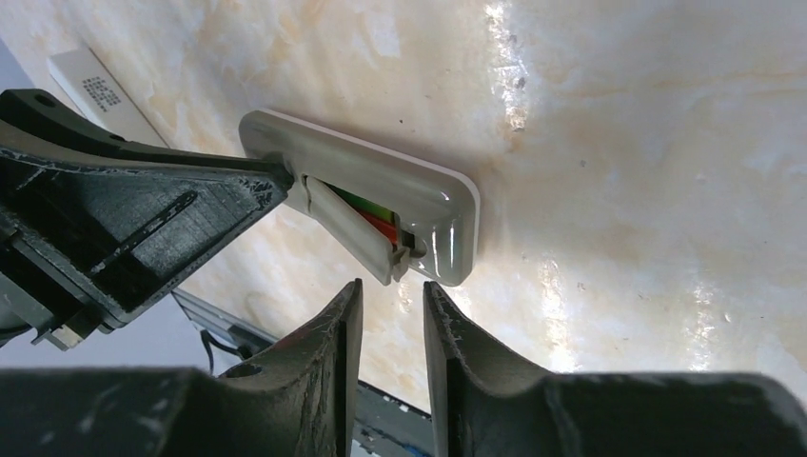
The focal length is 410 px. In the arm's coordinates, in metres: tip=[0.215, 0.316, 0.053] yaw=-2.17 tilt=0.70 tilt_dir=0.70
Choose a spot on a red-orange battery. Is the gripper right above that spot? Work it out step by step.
Red-orange battery: at (381, 228)
Going straight down, the gripper lands at: (423, 260)
Offset right in the image ~ -0.022 m
Offset up in the image ~ 0.006 m
Image right, in the arm's axes = (cos(yaw), sin(yaw)) = (cos(-2.17), sin(-2.17)) = (-0.564, -0.826)
Image up, in the arm's axes = (-sin(yaw), cos(yaw)) = (0.826, -0.564)
Move = offset right * image right + offset up * image up = -0.022 * (-0.564, -0.826) + 0.006 * (0.826, -0.564) = (0.017, 0.015) m
Target = tip + move = (0.215, 0.316) + (0.017, 0.015) = (0.232, 0.331) m
Length of the move = sqrt(0.017**2 + 0.015**2) = 0.023 m
Lined up (within 0.02 m)? 0.023 >= 0.02, so no
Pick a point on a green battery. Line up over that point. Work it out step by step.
Green battery: at (357, 202)
Going straight down, the gripper lands at: (423, 260)
Offset right in the image ~ -0.037 m
Offset up in the image ~ 0.010 m
Image right, in the arm's axes = (cos(yaw), sin(yaw)) = (cos(-2.17), sin(-2.17)) = (-0.564, -0.826)
Image up, in the arm's axes = (-sin(yaw), cos(yaw)) = (0.826, -0.564)
Move = offset right * image right + offset up * image up = -0.037 * (-0.564, -0.826) + 0.010 * (0.826, -0.564) = (0.029, 0.025) m
Target = tip + move = (0.215, 0.316) + (0.029, 0.025) = (0.244, 0.341) m
Length of the move = sqrt(0.029**2 + 0.025**2) = 0.038 m
Lined up before moving (within 0.02 m)? 0.038 >= 0.02, so no
